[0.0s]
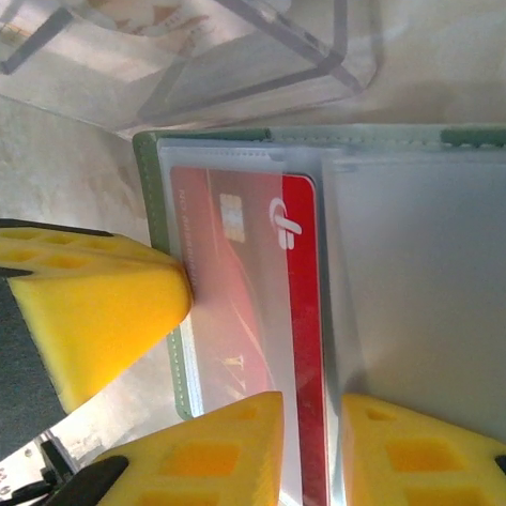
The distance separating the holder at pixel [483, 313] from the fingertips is 4.6 centimetres.
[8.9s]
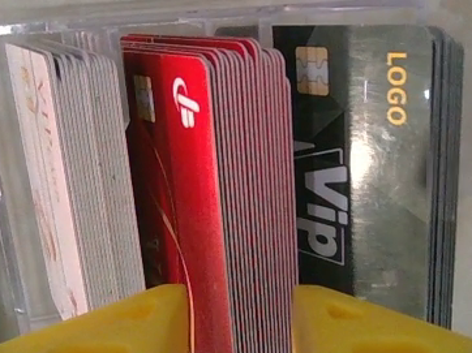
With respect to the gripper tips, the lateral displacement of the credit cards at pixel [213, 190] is 0.6 centimetres left.
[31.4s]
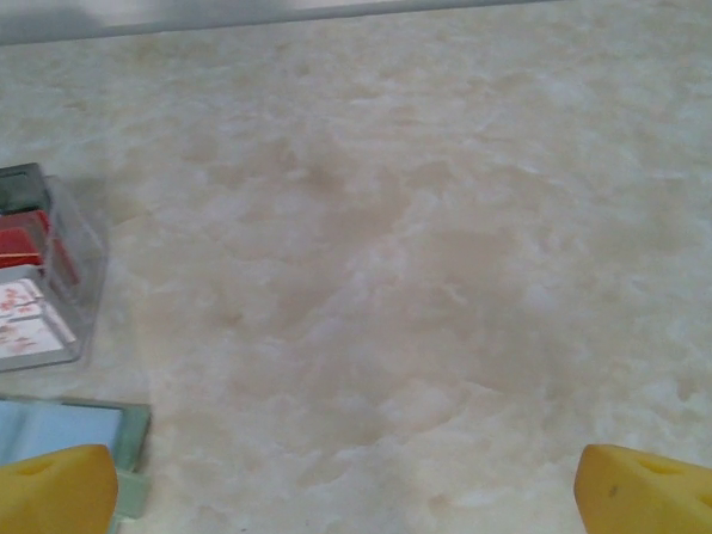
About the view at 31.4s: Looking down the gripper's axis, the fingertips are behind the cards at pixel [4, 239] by 20.2 centimetres.
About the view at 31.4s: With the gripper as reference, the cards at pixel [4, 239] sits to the left.
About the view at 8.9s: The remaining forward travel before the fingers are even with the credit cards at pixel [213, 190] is 2.1 centimetres.
